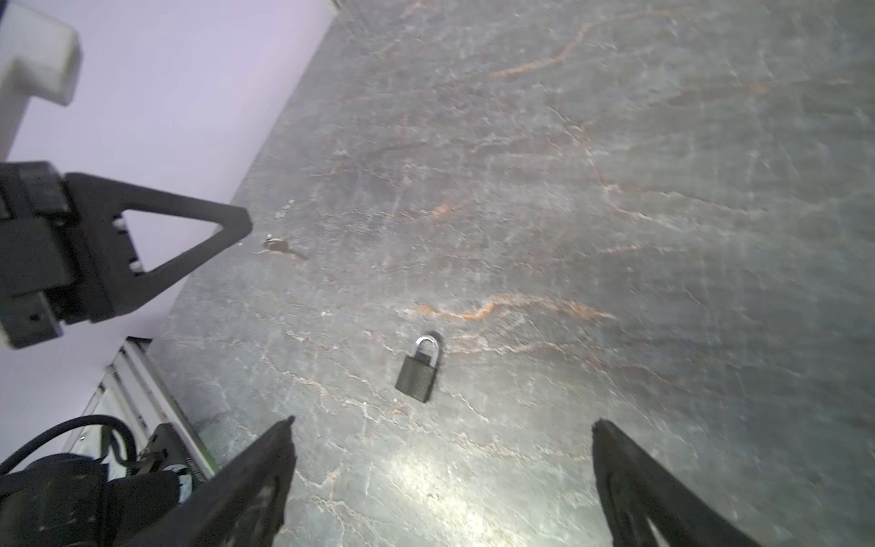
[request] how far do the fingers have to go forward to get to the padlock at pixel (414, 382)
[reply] About 13.1 cm.
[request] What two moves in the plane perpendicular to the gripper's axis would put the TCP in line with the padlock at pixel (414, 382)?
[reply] 2.1 cm left / 11.7 cm down.
